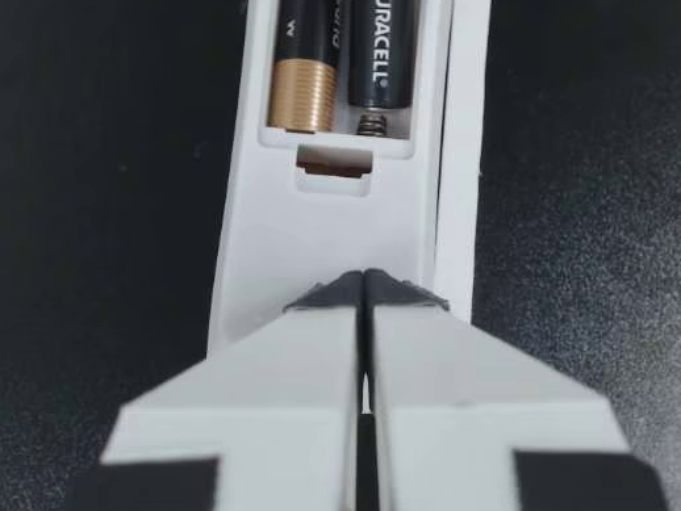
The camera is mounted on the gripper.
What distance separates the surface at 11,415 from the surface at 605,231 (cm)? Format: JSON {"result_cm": 14.7}
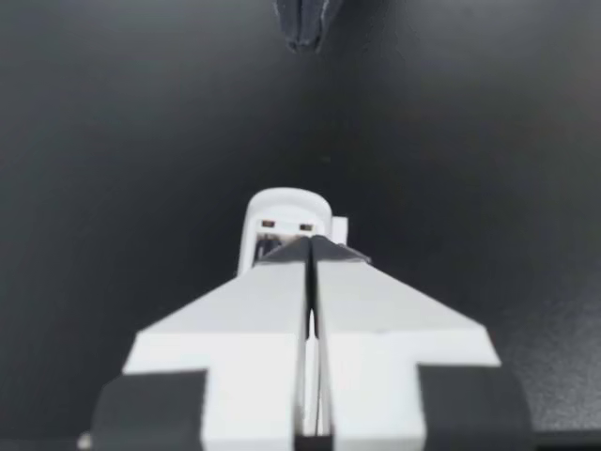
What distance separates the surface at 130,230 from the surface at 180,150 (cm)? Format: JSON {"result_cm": 6.0}
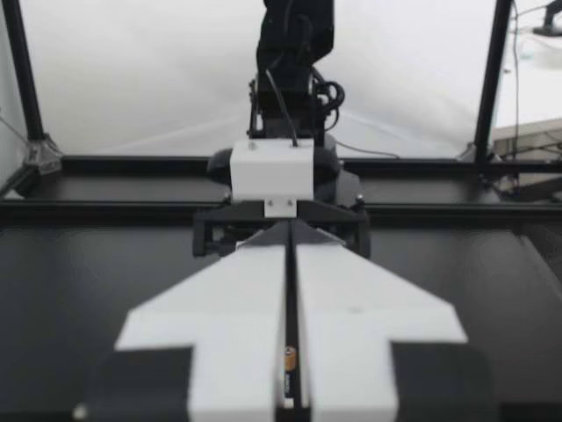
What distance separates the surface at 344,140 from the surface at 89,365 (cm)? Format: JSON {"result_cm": 57.7}
